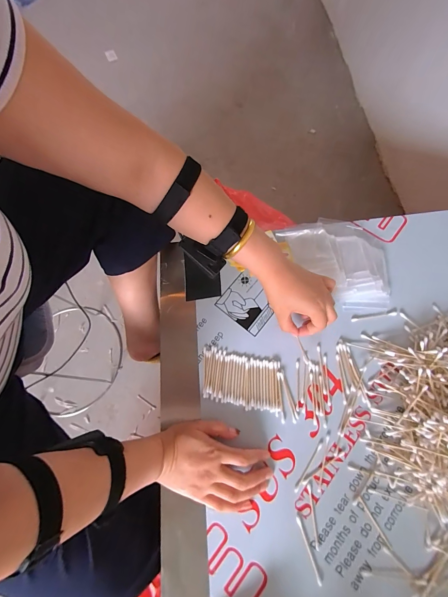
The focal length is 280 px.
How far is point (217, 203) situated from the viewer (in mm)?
335

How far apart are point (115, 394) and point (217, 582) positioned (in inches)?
24.24

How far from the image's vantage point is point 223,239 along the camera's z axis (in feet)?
1.144

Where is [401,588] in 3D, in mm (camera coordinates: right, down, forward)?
(215, 350, 347)

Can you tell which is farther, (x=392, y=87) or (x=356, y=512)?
(x=392, y=87)

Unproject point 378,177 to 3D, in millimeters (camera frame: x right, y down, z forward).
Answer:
(619, -486, 1100)

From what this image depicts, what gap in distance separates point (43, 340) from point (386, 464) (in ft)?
1.958

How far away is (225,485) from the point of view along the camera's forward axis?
36.9cm

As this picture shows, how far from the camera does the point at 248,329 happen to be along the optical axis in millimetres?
465

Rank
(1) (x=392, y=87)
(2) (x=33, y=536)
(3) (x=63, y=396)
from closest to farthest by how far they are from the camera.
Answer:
(2) (x=33, y=536), (3) (x=63, y=396), (1) (x=392, y=87)

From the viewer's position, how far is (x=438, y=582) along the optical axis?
1.132ft

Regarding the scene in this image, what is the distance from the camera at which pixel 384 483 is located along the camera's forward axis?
1.254 ft

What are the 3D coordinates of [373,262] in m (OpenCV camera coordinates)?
(0.255, -0.063, 0.474)

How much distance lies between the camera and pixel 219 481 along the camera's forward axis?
36.9cm

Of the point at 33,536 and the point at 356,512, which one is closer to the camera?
the point at 33,536

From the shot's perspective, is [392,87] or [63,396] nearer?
[63,396]

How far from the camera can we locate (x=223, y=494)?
14.42 inches

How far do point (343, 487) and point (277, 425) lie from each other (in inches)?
4.45

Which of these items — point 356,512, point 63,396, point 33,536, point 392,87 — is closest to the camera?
point 33,536

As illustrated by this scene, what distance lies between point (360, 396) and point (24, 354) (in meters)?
0.576

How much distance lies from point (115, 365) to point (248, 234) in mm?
749

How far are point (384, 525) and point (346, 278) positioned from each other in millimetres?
339

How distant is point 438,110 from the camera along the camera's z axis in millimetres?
896
